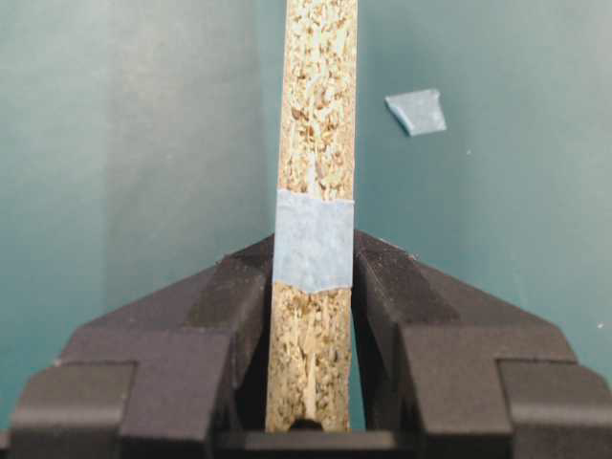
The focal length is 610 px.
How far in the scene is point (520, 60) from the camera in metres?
0.221

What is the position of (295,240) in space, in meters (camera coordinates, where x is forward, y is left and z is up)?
(0.115, 0.000, -0.003)

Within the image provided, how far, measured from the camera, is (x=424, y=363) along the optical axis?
0.073 metres

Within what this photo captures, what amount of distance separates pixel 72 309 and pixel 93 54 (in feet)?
0.325

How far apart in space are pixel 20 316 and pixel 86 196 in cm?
4.5

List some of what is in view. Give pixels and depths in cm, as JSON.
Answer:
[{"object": "teal worktop", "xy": [124, 124], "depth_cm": 21.9}, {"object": "wooden board", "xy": [314, 191], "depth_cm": 11.7}, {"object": "loose blue tape scrap", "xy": [418, 111], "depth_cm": 21.5}]

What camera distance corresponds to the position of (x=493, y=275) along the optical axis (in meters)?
0.192

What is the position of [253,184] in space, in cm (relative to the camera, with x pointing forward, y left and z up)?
(20.8, 1.4, 1.4)

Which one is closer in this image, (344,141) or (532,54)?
(344,141)

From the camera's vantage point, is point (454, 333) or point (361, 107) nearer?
point (454, 333)

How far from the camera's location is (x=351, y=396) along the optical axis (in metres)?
0.186

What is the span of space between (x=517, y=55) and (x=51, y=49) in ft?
0.577

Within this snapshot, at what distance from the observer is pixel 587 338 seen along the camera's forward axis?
0.603 feet

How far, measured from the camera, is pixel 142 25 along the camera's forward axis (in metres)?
0.235

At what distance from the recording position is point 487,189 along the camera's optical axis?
0.203 m

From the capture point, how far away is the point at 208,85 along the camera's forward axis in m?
0.224

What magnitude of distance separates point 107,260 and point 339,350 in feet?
0.370

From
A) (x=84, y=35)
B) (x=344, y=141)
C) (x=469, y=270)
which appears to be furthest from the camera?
(x=84, y=35)
